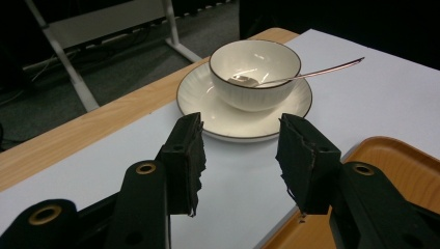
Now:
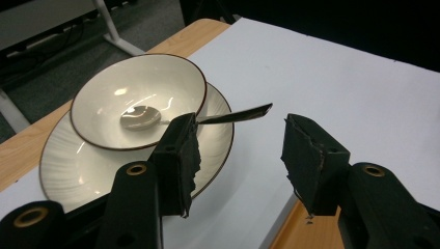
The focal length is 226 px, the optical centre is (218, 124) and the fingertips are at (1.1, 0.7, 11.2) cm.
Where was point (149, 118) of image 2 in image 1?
[250, 84]
